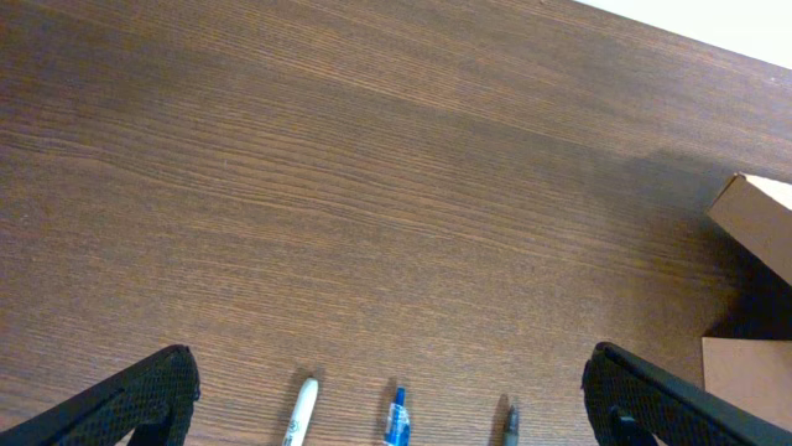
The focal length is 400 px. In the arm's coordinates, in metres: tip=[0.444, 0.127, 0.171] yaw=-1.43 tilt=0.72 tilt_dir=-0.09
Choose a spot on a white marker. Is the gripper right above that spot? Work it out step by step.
White marker: pixel (306, 400)
Where the gripper would land: (342, 338)
Gap right in the picture ~ -0.021 m
Gap up in the picture ~ -0.037 m
Picture right, in the arm's axes = (cos(yaw), sin(yaw)) = (cos(-1.43), sin(-1.43)) = (0.140, -0.990)
Picture up, in the arm's axes = (-sin(yaw), cos(yaw)) = (0.990, 0.140)
Move = gap right * picture right + gap up * picture up = -0.021 * (0.140, -0.990) + (-0.037) * (0.990, 0.140) = (-0.040, 0.016) m
Goal = tip + move = (0.444, 0.127) + (-0.040, 0.016) = (0.404, 0.143) m
Distance to move = sqrt((-0.040)**2 + 0.016**2) = 0.043 m
Lined up (within 0.02 m)? 0.043 >= 0.02, so no
